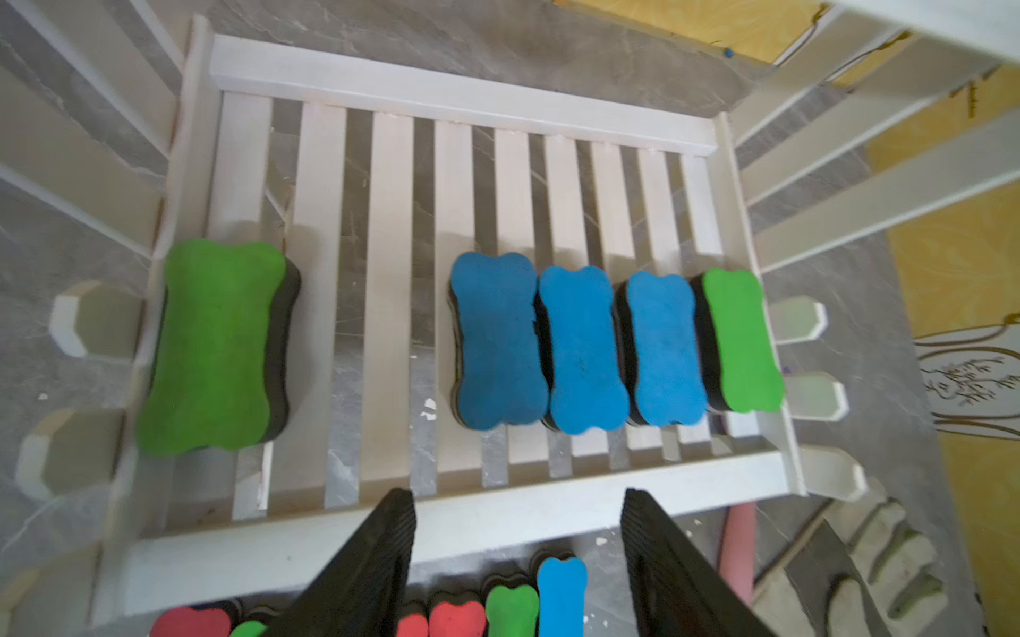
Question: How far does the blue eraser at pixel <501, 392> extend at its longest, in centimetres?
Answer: 6.7 cm or so.

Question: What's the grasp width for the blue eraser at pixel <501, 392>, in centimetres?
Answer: 3.5 cm or so.

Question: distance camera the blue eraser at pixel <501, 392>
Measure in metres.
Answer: About 0.147 m from the camera.

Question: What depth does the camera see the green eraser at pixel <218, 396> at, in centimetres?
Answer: It's roughly 12.0 cm from the lens.

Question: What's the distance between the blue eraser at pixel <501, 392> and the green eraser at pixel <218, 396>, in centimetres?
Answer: roughly 9.9 cm

